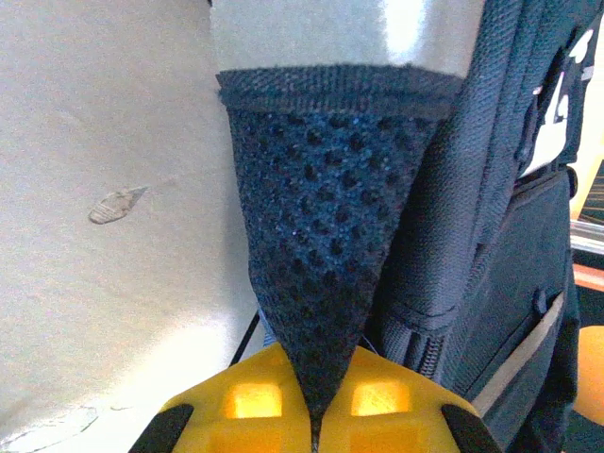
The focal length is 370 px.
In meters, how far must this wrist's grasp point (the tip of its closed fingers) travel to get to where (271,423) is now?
0.04

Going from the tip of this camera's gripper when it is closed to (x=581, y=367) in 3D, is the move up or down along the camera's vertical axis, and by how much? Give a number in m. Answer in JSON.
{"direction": "down", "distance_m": 0.225}

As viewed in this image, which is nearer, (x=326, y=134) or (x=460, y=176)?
(x=326, y=134)

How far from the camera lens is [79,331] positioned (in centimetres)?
7.7

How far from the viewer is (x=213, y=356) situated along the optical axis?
113mm

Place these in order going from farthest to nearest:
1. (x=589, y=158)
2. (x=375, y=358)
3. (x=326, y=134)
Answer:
1. (x=589, y=158)
2. (x=375, y=358)
3. (x=326, y=134)

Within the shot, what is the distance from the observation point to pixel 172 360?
0.328 feet

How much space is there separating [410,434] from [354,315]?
0.067ft

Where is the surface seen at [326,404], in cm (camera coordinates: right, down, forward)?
(0.4, 3.1, 6.5)

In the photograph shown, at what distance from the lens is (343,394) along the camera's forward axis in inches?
2.75

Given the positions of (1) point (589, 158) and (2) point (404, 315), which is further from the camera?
(1) point (589, 158)

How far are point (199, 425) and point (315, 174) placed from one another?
4.4cm

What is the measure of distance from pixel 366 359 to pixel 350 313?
2.3 centimetres

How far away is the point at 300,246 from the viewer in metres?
0.06

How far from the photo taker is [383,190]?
0.06m

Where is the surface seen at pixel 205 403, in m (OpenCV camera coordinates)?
(-0.017, 0.030, 0.065)

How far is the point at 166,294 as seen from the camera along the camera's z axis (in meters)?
0.09

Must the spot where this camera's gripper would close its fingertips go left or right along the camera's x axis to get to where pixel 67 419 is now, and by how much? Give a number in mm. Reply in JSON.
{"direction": "left", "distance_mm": 52}

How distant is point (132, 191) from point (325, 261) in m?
0.04

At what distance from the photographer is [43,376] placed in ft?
0.24

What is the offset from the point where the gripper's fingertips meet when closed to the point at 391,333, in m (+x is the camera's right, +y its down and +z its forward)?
(0.024, -0.005, 0.009)

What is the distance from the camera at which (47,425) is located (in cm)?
7.6

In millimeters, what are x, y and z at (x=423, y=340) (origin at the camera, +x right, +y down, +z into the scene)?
(34, 31, 104)

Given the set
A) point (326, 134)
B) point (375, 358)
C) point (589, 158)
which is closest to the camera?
point (326, 134)

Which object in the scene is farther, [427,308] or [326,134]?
[427,308]

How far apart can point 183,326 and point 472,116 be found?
8.9 cm

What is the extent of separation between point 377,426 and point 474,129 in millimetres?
67
